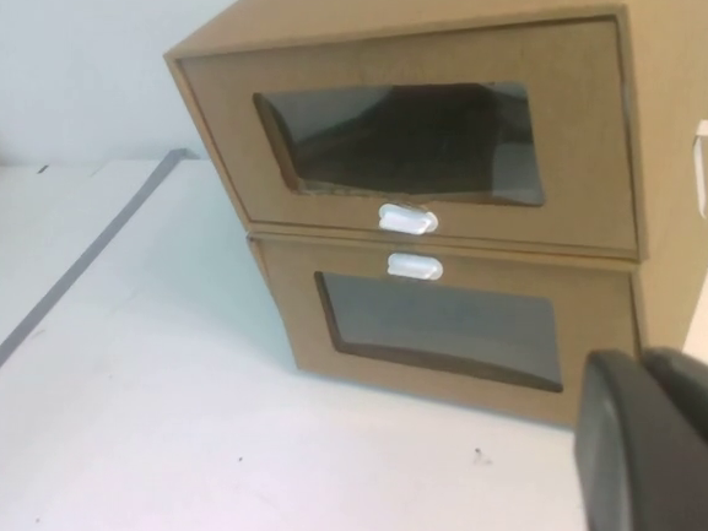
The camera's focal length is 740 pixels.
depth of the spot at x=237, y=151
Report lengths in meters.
0.485 meters, roughly.
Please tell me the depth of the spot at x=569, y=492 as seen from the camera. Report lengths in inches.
It's about 19.0 inches away.
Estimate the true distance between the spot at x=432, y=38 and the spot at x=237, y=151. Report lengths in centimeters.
~17.1 centimeters
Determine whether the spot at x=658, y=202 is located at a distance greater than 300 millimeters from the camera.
yes
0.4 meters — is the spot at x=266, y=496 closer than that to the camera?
no
